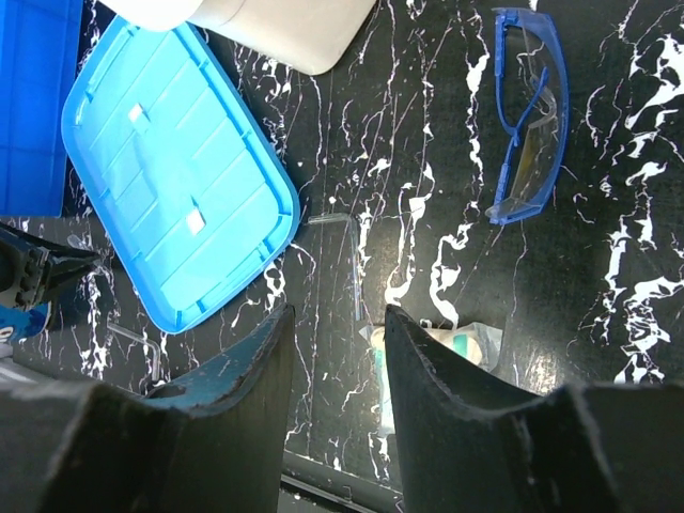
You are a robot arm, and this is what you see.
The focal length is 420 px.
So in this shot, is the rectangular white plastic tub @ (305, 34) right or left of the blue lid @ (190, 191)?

right

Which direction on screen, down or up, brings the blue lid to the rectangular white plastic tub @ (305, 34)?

up

